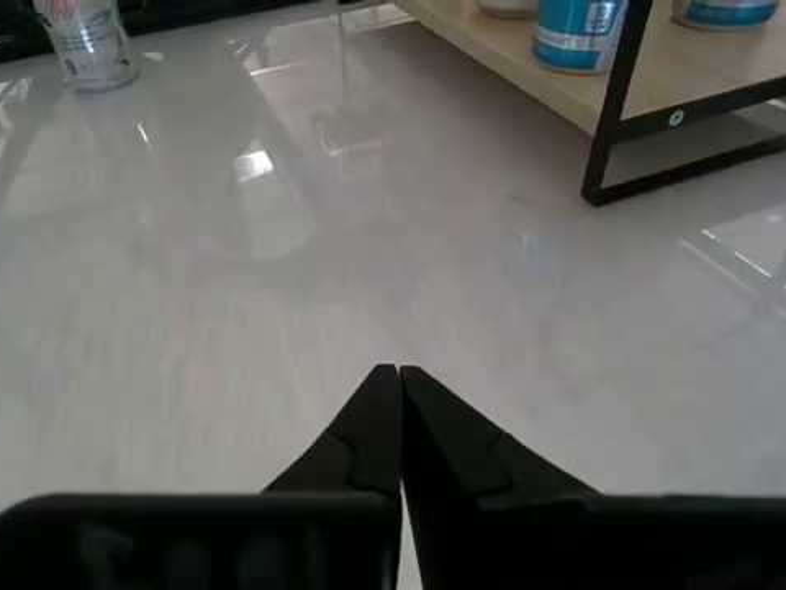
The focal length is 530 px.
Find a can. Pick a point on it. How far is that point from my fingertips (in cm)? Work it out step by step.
Where the fingertips would meet: pixel (401, 388), depth ≈ 10.9 cm
Can: pixel (103, 35), depth ≈ 40.3 cm
Forward = object depth - fingertip depth = 40.3 - 10.9 = 29.4 cm
Right of the fingertips ≈ -19.9 cm
Down from the fingertips ≈ -22.0 cm
Total distance = sqrt(forward^2 + right^2 + down^2) = sqrt(29.4^2 + (-19.9)^2 + (-22.0)^2) = 41.8 cm
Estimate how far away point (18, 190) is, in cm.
32.7
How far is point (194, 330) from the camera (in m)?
0.227
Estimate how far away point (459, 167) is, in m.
0.304
